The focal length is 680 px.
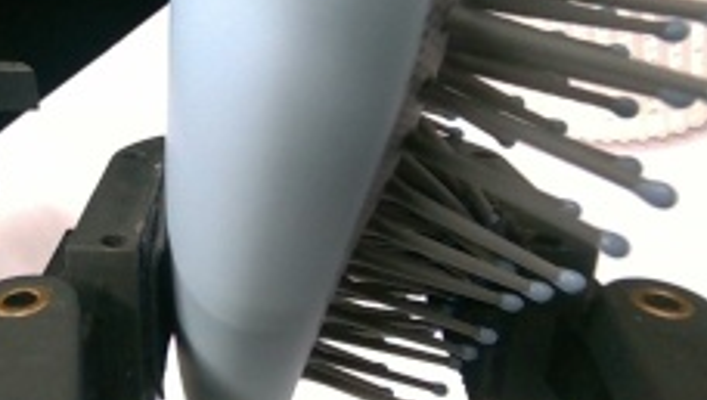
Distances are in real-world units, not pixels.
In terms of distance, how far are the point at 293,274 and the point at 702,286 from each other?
0.21 meters

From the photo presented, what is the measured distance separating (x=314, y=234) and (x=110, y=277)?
0.03 m

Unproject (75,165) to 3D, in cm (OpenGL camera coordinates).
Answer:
(-18.6, 2.3, -42.9)

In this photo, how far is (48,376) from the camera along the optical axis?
59 mm

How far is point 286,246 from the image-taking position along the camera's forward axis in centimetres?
6.6

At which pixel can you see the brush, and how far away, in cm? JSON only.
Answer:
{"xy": [289, 82], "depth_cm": 5.4}

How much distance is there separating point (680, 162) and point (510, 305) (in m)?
0.23

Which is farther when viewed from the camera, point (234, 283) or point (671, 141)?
point (671, 141)

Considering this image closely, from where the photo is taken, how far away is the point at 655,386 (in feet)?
0.22

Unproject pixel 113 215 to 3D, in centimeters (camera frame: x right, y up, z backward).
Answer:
(-3.0, -0.2, -8.0)

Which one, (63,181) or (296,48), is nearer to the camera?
(296,48)

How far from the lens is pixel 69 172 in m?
0.43

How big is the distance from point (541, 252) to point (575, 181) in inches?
8.57

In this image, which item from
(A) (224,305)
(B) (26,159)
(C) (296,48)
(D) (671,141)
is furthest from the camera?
(B) (26,159)

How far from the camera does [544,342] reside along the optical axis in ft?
0.28

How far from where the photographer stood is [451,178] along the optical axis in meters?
0.08

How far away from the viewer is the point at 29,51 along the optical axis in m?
1.08

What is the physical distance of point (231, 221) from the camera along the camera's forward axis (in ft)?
0.21
